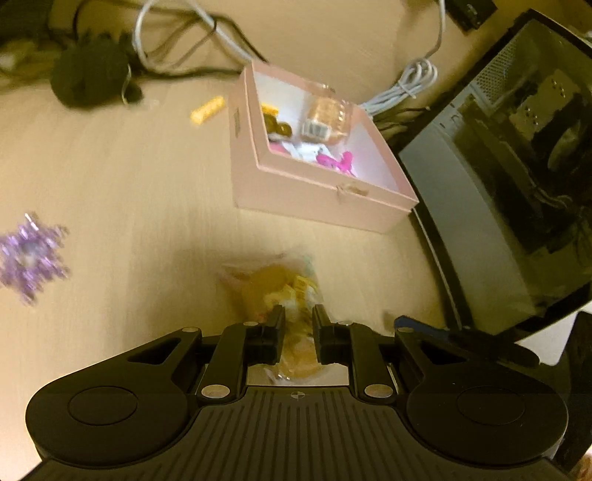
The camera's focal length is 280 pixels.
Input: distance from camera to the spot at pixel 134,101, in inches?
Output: roughly 9.3 in
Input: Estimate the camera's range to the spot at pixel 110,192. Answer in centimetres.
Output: roughly 17.7 cm
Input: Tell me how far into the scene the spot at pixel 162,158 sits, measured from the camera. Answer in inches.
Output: roughly 8.7 in
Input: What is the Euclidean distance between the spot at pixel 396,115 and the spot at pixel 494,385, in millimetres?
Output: roughly 480 mm
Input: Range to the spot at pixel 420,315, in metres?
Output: roughly 0.295 m
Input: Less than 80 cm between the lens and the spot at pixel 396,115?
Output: yes
